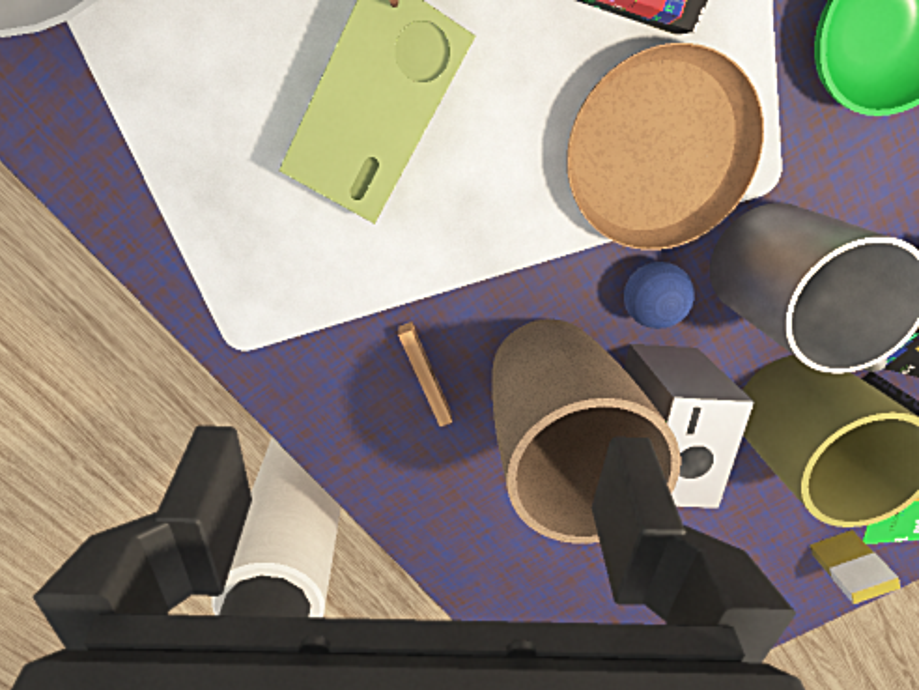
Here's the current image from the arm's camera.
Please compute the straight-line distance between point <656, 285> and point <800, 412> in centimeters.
12.8
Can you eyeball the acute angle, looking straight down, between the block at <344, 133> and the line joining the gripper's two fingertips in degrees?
62
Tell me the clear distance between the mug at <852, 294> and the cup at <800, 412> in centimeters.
1.6
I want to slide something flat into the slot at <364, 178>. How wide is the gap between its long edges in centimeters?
0.9
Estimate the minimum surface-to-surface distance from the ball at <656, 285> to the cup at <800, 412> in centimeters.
9.1
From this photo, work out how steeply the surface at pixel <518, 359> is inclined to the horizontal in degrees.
86
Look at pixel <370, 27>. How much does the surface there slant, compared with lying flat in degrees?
0
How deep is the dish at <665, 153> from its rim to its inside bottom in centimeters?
1.8
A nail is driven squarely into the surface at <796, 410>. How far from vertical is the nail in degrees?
89
